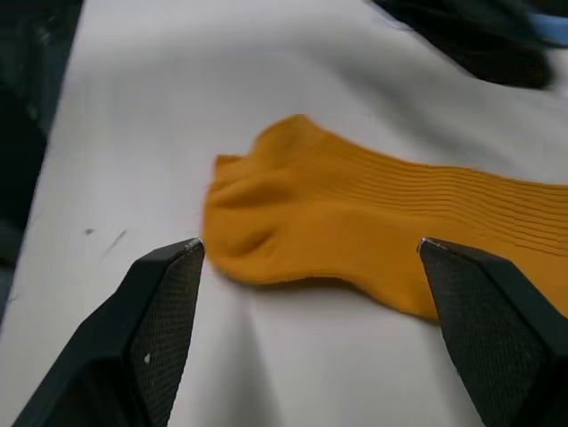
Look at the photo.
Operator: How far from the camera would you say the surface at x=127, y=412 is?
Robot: 6.0 cm.
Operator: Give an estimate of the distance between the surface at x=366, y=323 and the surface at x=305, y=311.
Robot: 2.2 cm.
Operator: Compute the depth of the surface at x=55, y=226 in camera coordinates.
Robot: 16.4 cm.
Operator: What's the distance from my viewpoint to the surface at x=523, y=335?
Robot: 6.1 cm.
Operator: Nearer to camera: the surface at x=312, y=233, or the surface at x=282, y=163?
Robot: The surface at x=312, y=233.
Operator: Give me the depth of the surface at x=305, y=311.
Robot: 12.9 cm.
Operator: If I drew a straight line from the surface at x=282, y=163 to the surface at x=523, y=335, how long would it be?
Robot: 12.0 cm.
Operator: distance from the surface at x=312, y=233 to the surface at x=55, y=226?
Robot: 12.1 cm.
